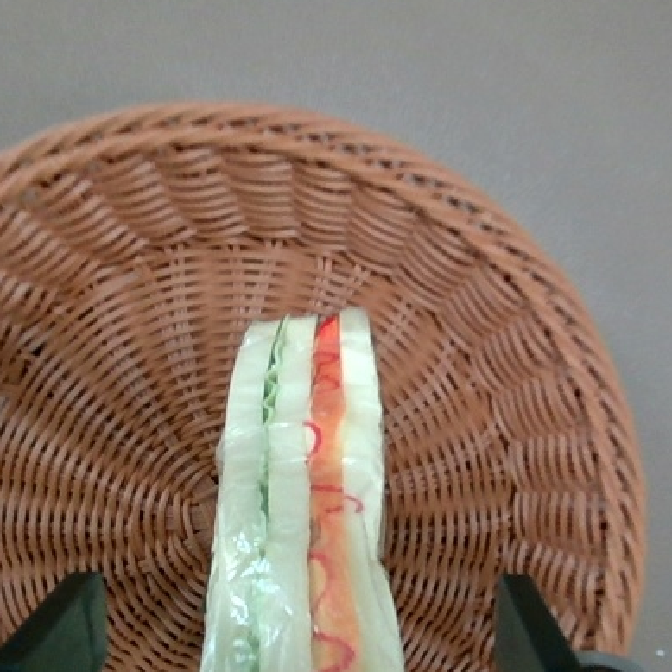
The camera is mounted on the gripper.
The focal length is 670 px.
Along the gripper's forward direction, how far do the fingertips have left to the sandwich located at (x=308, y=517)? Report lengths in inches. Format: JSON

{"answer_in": 0.7}

